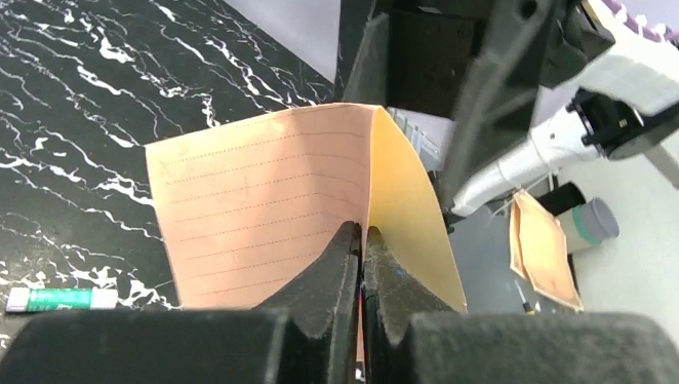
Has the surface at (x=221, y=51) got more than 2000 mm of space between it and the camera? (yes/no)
no

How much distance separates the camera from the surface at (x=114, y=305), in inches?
16.7 in

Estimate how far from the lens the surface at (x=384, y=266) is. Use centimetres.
10.1 cm

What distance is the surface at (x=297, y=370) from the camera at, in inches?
1.7 in

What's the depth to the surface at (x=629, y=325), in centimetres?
3.2 cm

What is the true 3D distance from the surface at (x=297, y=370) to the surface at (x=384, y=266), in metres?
0.059 m

